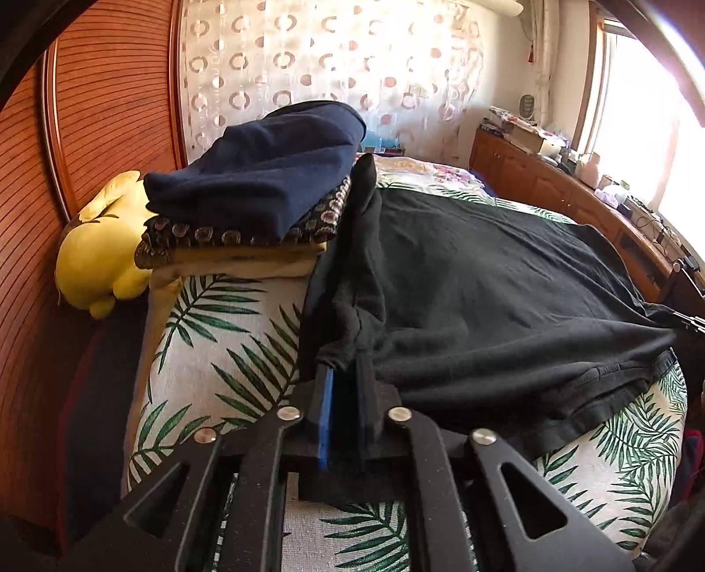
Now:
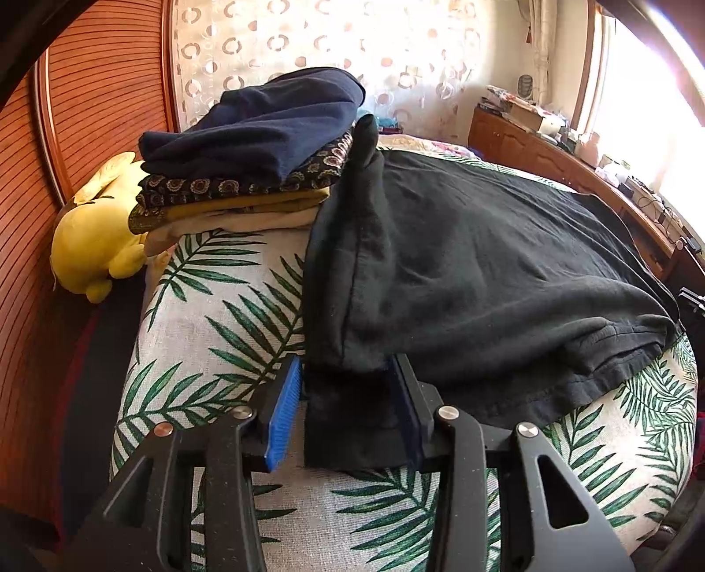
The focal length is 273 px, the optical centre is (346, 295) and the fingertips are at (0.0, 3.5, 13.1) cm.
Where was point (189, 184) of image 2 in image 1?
[193, 231]
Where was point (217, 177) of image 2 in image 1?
[220, 227]
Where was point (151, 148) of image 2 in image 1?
[157, 189]
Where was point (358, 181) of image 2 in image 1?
[355, 230]
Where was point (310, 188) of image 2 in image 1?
[308, 243]
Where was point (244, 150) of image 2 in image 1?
[245, 203]
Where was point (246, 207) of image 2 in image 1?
[248, 255]
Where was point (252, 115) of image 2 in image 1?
[253, 159]
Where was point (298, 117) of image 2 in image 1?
[297, 166]
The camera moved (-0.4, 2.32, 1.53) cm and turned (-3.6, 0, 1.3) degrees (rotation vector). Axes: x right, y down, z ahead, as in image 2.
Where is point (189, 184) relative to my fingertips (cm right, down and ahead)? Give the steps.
Same point in image 1: (193, 231)
Lens distortion: too large to triangulate
Depth ≈ 16.2 cm
Right of the camera ≈ -11.5 cm
Down from the camera ≈ -8.2 cm
From the fingertips = (right, down, depth) − fingertips = (-11.5, -8.2, 16.2) − (0.0, 3.5, 13.1) = (-11.5, -11.7, 3.1) cm
Would closing now pinch that exact spot? no
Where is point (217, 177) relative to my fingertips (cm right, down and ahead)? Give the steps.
Same point in image 1: (220, 227)
Lens distortion: too large to triangulate
Depth ≈ 16.1 cm
Right of the camera ≈ -9.0 cm
Down from the camera ≈ -8.2 cm
From the fingertips = (right, down, depth) − fingertips = (-9.0, -8.2, 16.1) − (0.0, 3.5, 13.1) = (-9.0, -11.7, 3.0) cm
Would closing now pinch that exact spot? no
